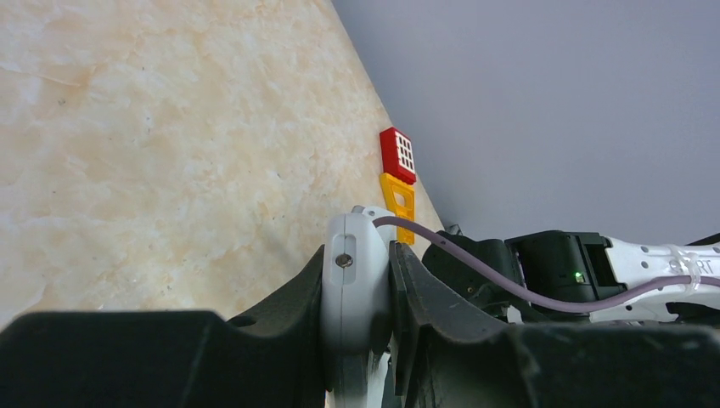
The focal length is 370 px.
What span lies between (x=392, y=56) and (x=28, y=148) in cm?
64.7

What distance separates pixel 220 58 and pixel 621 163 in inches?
27.61

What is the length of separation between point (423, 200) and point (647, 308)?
469 mm

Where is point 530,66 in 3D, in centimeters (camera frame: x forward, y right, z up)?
(67.4, 30.3, 25.4)

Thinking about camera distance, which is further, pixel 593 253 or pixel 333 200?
pixel 333 200

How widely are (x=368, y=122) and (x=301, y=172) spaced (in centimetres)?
24.4

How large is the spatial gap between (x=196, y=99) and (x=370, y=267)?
36.8 centimetres

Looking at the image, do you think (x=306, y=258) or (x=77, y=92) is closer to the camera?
(x=77, y=92)

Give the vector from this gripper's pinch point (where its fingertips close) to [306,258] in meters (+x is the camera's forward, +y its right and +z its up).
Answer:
(0.309, -0.075, -0.049)

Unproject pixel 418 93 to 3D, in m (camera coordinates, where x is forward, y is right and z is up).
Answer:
(0.781, 0.111, 0.234)

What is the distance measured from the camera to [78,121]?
0.299 meters

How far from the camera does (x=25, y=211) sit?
255 mm

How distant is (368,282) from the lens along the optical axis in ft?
0.352

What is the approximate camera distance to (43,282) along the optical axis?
9.88 inches

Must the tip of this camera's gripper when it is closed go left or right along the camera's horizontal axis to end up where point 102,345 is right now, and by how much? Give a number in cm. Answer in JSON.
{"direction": "left", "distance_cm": 2.2}

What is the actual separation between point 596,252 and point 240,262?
0.347m

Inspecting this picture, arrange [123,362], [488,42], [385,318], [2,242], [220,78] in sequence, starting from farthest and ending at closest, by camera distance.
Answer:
[488,42], [220,78], [2,242], [385,318], [123,362]

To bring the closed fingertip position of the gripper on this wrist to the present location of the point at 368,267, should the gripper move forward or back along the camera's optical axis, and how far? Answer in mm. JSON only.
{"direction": "back", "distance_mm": 39}

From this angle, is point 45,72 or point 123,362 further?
point 45,72

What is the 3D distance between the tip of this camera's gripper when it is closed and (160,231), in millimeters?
255

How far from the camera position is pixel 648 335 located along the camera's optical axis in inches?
1.33

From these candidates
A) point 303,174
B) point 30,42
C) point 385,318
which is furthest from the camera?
point 303,174

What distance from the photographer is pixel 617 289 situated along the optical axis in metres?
0.319

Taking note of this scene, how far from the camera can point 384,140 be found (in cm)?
70.3

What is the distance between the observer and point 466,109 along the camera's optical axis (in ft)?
2.469

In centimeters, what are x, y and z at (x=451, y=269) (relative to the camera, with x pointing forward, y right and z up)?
(30.0, 7.0, -5.4)

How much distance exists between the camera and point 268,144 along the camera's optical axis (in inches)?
18.37
